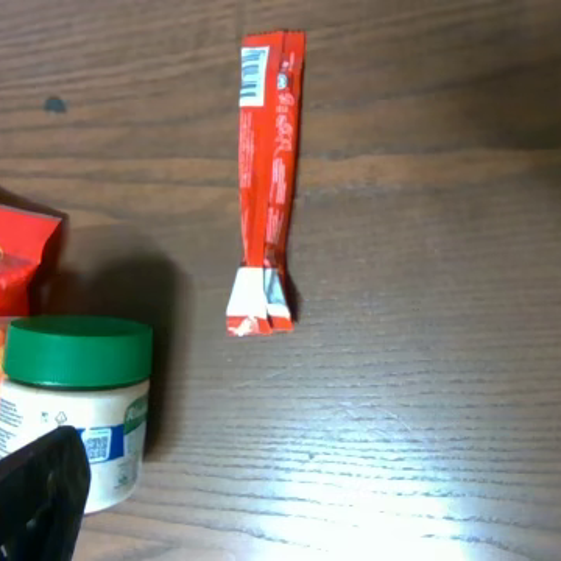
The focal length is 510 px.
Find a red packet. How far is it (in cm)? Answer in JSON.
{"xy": [261, 317], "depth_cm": 24.7}
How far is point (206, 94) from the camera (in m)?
0.27
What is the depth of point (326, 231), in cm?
25.3
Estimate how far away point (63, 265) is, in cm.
29.1
